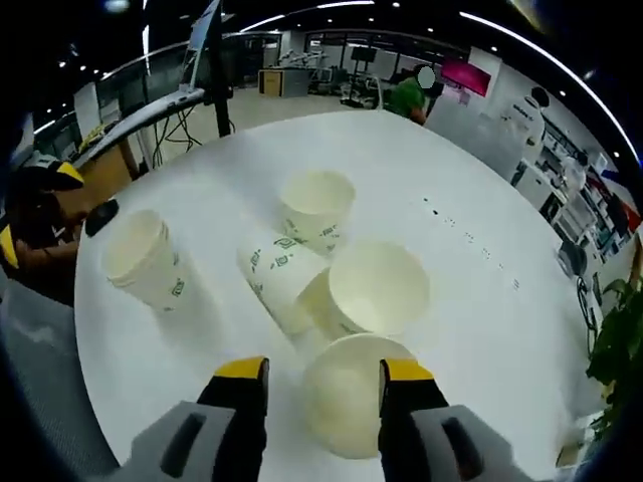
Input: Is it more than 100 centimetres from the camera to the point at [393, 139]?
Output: No
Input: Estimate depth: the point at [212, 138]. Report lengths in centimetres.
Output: 201.7 centimetres
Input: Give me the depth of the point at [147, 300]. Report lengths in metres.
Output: 0.134 metres
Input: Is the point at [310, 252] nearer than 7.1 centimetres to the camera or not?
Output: No
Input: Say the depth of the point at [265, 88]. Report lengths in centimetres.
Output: 344.2 centimetres
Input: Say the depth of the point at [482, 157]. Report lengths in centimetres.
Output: 60.9 centimetres
